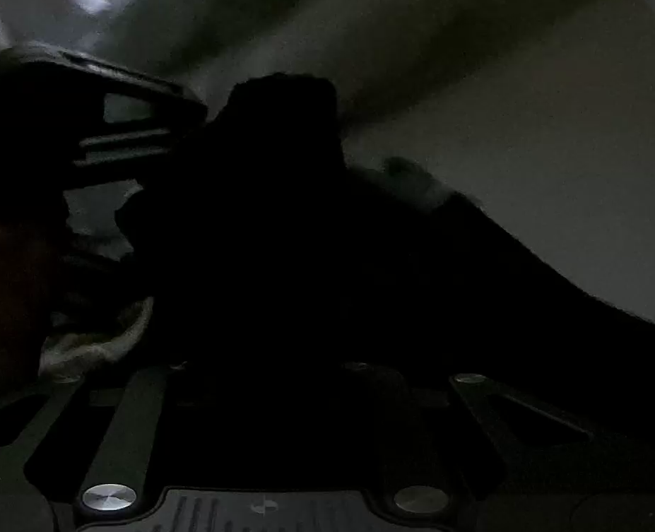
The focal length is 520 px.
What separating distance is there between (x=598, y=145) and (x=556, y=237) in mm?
102

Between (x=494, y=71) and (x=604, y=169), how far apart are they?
0.928 feet

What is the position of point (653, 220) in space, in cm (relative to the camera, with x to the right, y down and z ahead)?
(19.5, -2.2, 27.2)

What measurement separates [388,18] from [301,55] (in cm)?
11.0

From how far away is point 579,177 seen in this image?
34.4cm

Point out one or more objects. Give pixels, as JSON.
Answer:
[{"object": "dark garment", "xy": [343, 252]}]

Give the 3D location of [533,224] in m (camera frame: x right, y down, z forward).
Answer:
(0.138, -0.025, 0.336)

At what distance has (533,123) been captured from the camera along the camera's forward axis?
434mm

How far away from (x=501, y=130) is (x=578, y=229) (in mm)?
183

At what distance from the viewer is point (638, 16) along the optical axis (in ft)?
1.543

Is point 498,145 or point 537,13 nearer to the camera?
point 498,145

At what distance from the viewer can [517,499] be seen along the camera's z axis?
0.058 meters

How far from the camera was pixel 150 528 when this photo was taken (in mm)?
52

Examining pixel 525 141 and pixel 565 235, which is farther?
pixel 525 141

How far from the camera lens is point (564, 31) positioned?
0.548 m

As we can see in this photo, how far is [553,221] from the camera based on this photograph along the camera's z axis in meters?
0.327

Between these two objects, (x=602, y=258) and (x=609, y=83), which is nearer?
(x=602, y=258)

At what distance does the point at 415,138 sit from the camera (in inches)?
21.55
